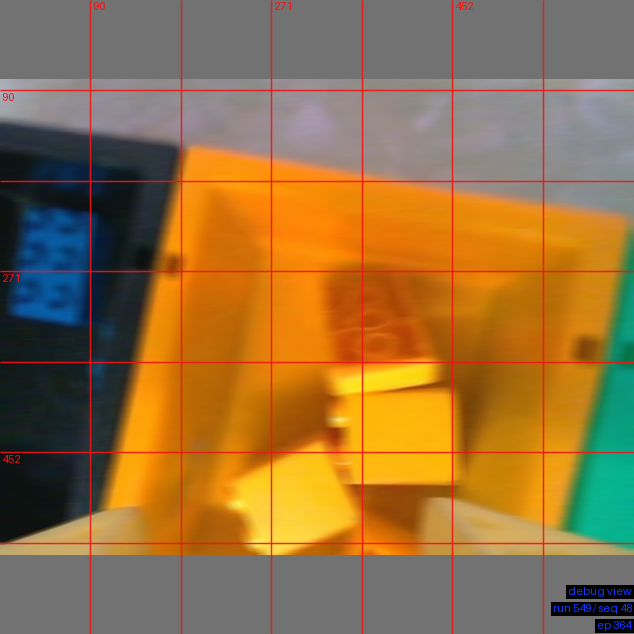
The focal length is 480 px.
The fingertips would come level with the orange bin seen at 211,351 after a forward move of three inches.
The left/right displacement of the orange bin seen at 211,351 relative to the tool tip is one inch to the left.
